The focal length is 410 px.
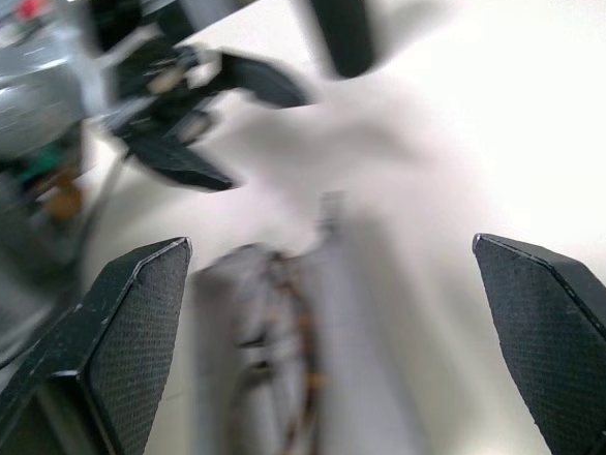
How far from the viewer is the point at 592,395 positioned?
62mm

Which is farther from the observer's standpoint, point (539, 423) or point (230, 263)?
point (230, 263)

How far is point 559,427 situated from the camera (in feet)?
0.230

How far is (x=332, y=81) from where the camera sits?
0.405 m

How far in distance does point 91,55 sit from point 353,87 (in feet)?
0.761

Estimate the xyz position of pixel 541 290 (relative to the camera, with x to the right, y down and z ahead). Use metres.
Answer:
(0.044, 0.011, 0.075)

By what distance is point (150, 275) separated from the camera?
77mm

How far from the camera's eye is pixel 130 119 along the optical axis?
24.2 cm

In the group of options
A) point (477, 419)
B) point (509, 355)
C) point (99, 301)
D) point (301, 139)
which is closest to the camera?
point (99, 301)

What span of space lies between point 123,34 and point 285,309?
193mm

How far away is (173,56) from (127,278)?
8.64 inches

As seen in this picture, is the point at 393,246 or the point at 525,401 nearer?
the point at 525,401

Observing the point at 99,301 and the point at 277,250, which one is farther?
the point at 277,250

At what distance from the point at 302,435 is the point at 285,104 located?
0.185 meters

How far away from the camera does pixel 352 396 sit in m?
0.204

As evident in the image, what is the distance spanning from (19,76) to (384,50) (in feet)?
1.049

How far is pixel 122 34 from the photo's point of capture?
24.3 centimetres

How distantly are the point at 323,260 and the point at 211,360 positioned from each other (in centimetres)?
8.8

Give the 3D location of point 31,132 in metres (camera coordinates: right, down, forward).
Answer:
(-0.184, -0.064, 0.268)

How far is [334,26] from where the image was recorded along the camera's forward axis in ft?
1.191

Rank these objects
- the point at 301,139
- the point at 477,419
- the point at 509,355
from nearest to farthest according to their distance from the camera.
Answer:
the point at 509,355, the point at 477,419, the point at 301,139

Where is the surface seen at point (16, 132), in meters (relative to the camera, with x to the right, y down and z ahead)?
(-0.192, -0.063, 0.264)

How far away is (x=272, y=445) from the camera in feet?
0.601
